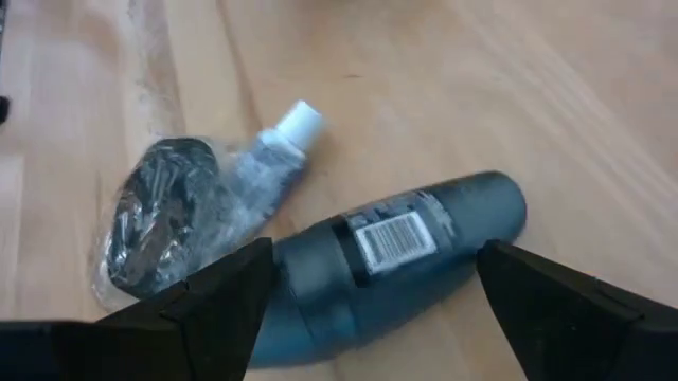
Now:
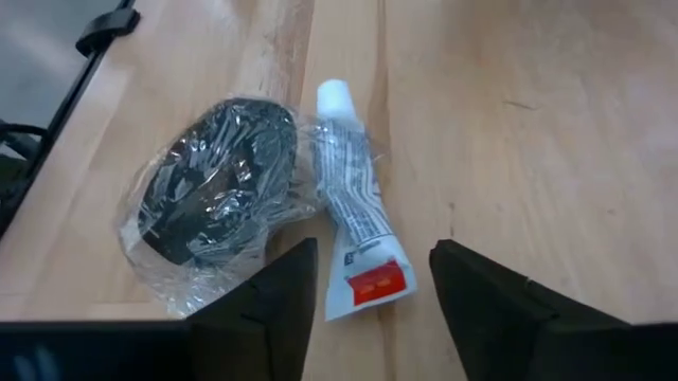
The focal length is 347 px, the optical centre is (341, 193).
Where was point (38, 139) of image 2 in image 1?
out of view
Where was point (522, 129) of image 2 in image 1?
[359, 95]
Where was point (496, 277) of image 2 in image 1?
on the gripper
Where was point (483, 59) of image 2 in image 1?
[318, 46]
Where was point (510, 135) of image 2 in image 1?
[352, 104]
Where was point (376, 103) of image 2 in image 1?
[248, 113]
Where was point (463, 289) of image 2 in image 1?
on the gripper
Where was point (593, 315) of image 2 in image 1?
on the gripper
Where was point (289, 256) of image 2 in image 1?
on the gripper
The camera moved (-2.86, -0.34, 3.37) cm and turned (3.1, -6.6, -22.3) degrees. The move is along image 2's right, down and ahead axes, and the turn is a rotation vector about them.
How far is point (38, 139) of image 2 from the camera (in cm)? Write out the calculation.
Same point in image 1: out of view, so can't triangulate
Depth by eye ≈ 23.1 cm
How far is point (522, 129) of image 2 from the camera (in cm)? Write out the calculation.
Same point in image 1: (359, 95)
Lens distortion: small
Without the rotation = (359, 95) rotated by (-3.1, 6.6, 22.3) degrees = (431, 135)
Disparity in x = 431 - 522 = -91 px
Pixels from centre = 431 - 341 = 90 px
Depth = (focal length · move right - pixels from centre · move ahead) / disparity = (347 · (-2.86) - 90 · 3.37) / (-91) = (-992.42 - 303.3) / (-91) = -1295.72 / (-91) = 14.2 cm
